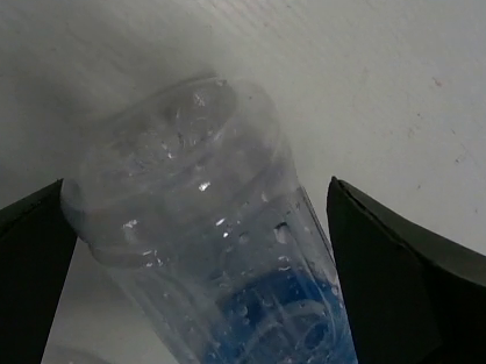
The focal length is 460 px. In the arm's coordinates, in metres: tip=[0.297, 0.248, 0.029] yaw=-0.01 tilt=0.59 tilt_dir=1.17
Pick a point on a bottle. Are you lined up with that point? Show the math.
Bottle: pixel (184, 195)
Going straight down, the gripper lands at: (201, 185)
Gap right in the picture: about -0.006 m
Gap up in the picture: about -0.002 m
Picture right, in the arm's axes = (cos(yaw), sin(yaw)) = (cos(-0.01), sin(-0.01)) = (1.000, -0.010)
Picture up, in the arm's axes = (-sin(yaw), cos(yaw)) = (0.010, 1.000)
Move = gap right * picture right + gap up * picture up = -0.006 * (1.000, -0.010) + (-0.002) * (0.010, 1.000) = (-0.006, -0.002) m
Goal = tip + move = (0.297, 0.248) + (-0.006, -0.002) = (0.291, 0.246) m
Distance to move = sqrt((-0.006)^2 + (-0.002)^2) = 0.006 m
Lined up (within 0.02 m)? 0.006 < 0.02, so yes
